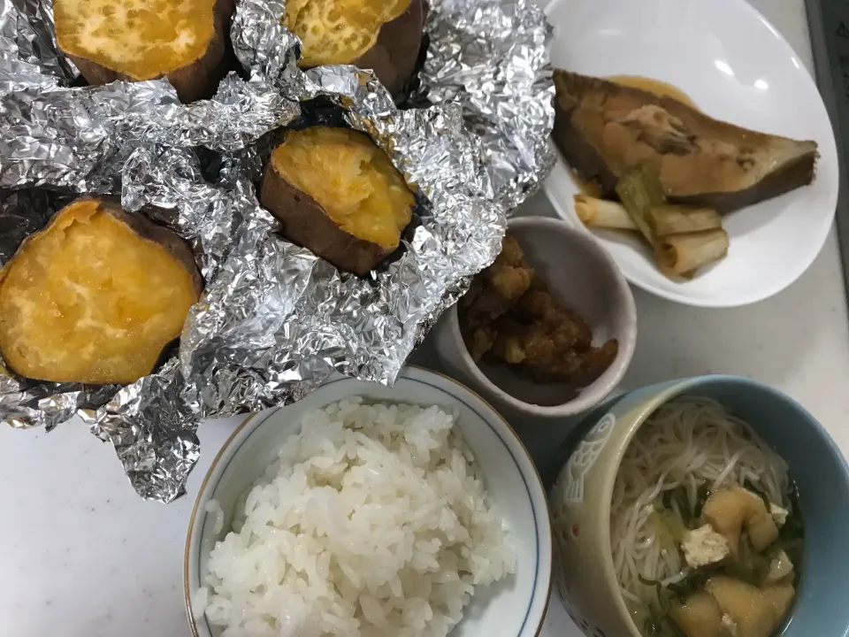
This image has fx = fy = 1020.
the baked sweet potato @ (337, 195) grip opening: 46 mm
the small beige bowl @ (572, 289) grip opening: 64 mm
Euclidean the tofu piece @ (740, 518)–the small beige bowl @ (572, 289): 97 mm
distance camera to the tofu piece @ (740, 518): 318 mm
